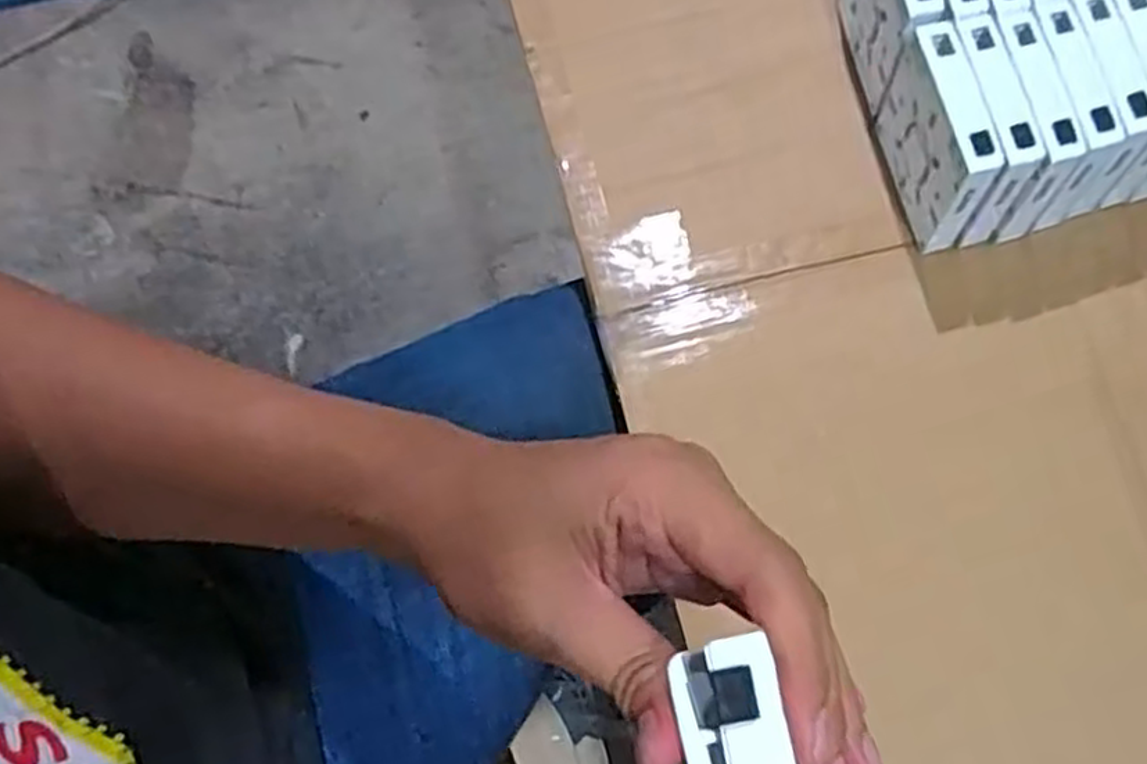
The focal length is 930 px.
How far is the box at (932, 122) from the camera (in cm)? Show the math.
Edge pixels: (905, 44), (969, 221)
Real size ≈ 10.2 cm
Apparent size = √((969 - 905)² + (221 - 44)²) = 188 px
Depth = focal length · real size / apparent size = 930 · 10.2 / 188 = 50.5 cm
